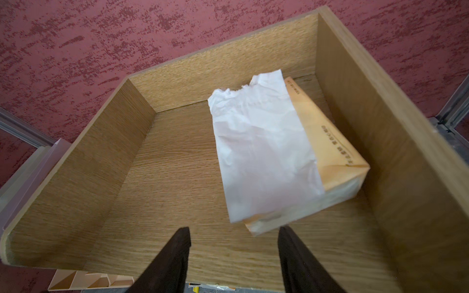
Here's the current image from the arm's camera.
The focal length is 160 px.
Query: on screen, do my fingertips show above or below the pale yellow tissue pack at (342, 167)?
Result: Below.
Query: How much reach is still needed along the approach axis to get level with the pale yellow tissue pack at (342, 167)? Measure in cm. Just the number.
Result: 3.3
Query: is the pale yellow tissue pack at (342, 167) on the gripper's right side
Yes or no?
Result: Yes.
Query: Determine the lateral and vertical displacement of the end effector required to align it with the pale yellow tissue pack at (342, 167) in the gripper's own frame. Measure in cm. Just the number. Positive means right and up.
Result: [7.6, 2.3]
